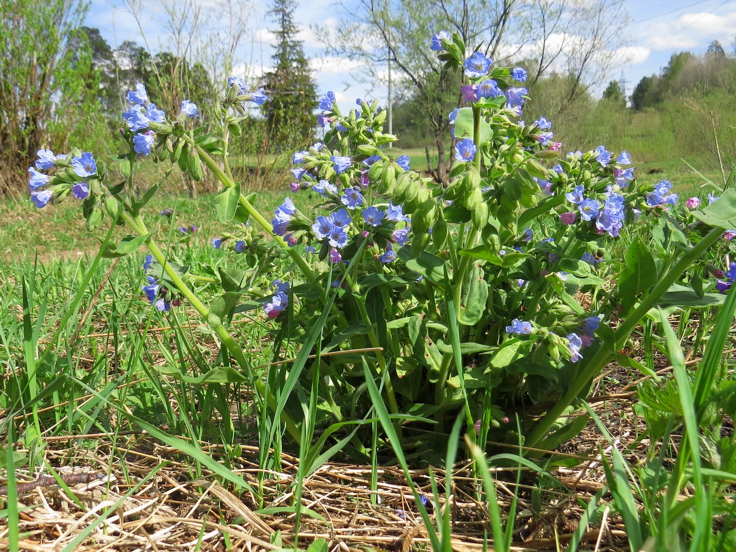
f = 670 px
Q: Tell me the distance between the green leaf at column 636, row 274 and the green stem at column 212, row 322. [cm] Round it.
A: 35
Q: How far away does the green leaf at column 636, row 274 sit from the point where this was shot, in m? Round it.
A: 0.55
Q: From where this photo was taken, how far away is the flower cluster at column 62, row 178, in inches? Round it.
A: 22
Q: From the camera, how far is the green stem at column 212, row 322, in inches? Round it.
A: 22
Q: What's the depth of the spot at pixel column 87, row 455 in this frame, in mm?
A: 617
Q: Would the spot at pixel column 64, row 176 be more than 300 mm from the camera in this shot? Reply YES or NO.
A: YES
